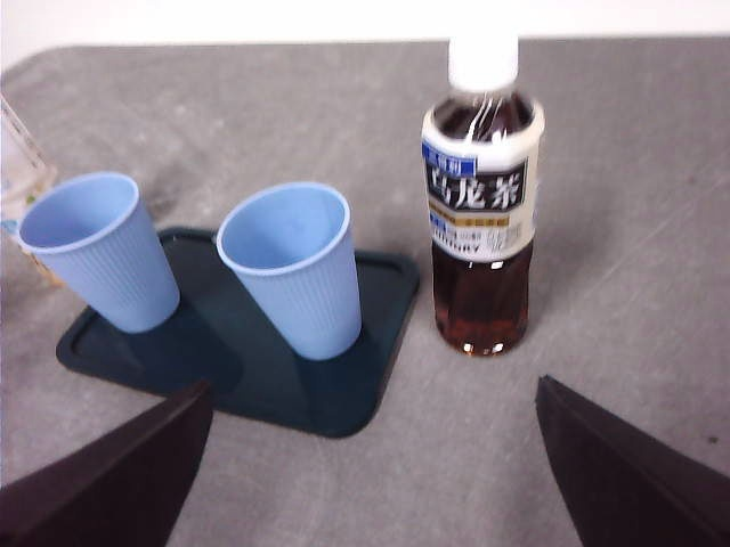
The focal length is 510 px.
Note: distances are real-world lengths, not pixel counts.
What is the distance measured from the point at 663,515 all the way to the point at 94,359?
421mm

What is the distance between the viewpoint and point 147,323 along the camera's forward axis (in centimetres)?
41.2

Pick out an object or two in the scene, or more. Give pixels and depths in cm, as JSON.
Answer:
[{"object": "tray", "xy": [343, 399], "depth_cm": 34.6}, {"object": "dark bottle", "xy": [485, 205], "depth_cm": 25.6}]

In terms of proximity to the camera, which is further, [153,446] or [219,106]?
[219,106]

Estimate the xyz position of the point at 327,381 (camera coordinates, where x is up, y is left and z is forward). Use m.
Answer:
(-0.076, 0.032, 0.357)

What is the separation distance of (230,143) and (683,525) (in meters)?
0.595

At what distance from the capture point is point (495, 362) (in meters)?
0.353

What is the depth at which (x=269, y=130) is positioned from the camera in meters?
0.602

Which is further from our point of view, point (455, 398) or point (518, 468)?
point (455, 398)

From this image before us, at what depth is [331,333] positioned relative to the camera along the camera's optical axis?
347 millimetres

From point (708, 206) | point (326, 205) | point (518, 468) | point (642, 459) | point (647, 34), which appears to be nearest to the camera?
point (642, 459)

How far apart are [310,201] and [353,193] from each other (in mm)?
162

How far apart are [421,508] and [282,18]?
0.681m

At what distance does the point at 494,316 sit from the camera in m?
0.325

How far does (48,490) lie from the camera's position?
7.6 cm

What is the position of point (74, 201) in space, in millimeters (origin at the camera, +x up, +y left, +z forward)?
(54, 226, 390)

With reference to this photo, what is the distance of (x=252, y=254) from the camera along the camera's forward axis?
13.52 inches

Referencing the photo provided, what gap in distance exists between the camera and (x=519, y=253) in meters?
0.287
